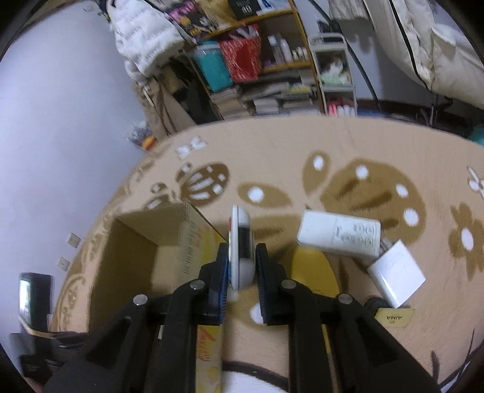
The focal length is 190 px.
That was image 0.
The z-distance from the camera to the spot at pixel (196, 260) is 17.9 cm.
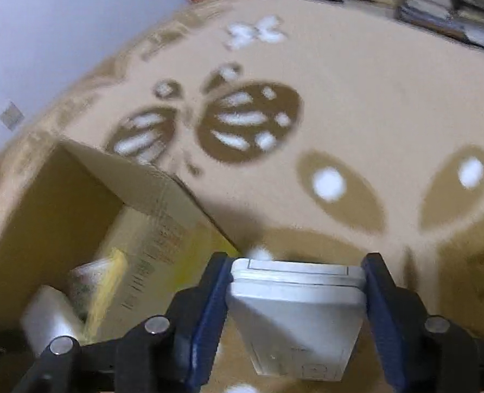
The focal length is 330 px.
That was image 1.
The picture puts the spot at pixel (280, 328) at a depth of 10.8 cm.
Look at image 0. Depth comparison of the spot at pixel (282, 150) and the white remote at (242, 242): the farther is the spot at pixel (282, 150).
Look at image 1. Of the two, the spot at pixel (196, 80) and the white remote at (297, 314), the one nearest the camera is the white remote at (297, 314).
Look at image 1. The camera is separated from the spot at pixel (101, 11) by 109.1 cm.
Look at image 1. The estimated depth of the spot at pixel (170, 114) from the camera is 37.5 cm.
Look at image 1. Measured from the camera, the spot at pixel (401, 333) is 6.9 cm away.
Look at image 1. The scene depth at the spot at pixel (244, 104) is 34.6 cm.
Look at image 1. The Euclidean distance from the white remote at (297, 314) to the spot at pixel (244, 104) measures 28.0 cm.
